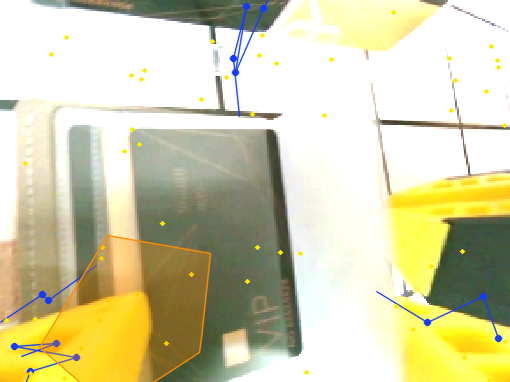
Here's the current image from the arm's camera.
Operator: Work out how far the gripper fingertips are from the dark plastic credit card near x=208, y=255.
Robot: 25 millimeters
